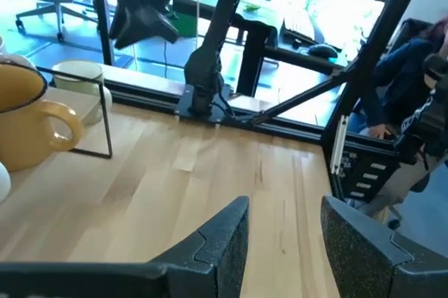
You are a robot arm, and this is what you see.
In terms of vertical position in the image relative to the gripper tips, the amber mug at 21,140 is further up.
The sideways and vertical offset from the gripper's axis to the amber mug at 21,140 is 29.5 centimeters to the left and 3.8 centimeters down.
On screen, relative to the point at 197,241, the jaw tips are higher.
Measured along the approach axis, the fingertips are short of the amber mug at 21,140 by 22.0 centimeters.
